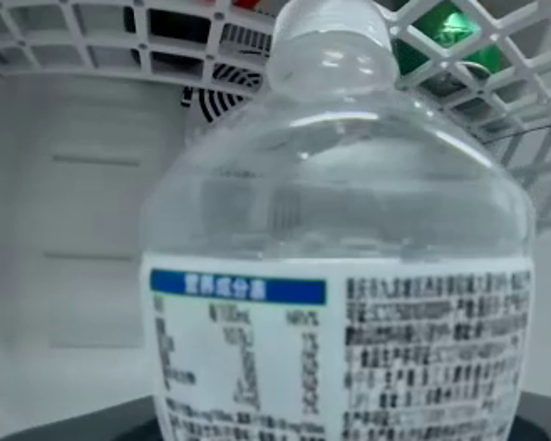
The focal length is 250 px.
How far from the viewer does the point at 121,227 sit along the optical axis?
145mm

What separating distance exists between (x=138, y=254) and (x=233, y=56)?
0.123m

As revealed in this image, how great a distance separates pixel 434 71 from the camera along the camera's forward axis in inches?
4.24

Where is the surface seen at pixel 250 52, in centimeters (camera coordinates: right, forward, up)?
(-2.2, 17.9, 12.8)

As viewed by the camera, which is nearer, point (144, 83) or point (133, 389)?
point (133, 389)

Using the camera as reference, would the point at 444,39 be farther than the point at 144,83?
No

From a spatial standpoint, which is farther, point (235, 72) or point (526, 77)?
point (235, 72)

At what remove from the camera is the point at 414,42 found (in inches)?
3.70

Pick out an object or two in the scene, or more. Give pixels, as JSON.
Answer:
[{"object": "clear water bottle", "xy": [340, 369]}]

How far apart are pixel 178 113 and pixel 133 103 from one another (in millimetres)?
30

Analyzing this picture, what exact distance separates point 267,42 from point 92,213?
175 mm

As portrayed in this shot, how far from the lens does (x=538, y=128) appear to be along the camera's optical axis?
0.119 meters

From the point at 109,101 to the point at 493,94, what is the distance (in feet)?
0.778

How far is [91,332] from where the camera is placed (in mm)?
131

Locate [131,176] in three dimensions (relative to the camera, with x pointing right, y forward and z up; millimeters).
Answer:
(-88, 148, 27)

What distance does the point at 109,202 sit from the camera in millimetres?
143

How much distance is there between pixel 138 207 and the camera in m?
0.149

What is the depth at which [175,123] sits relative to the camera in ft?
0.521
